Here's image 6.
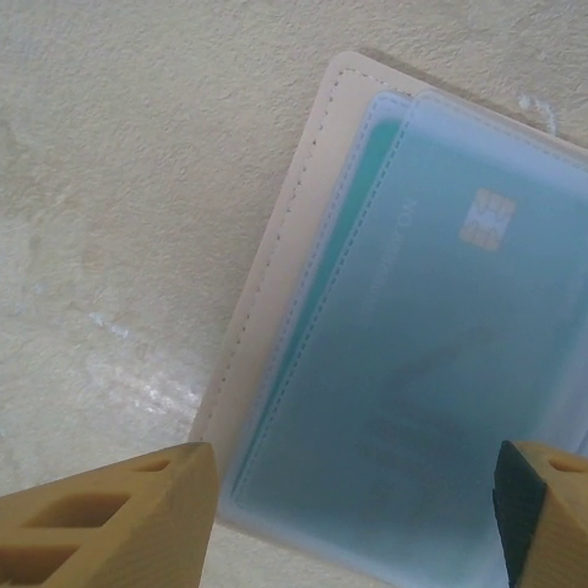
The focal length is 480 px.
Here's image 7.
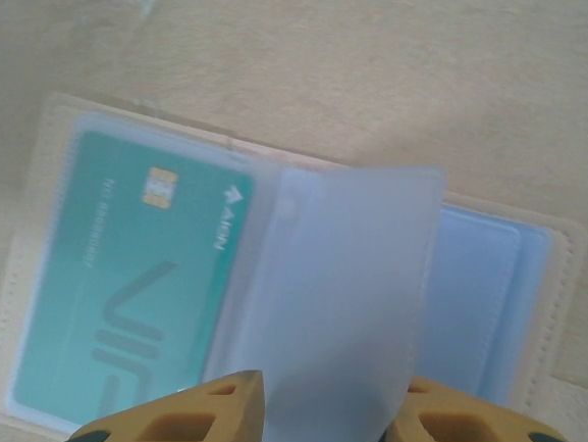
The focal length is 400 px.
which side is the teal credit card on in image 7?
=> left
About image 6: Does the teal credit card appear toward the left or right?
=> right
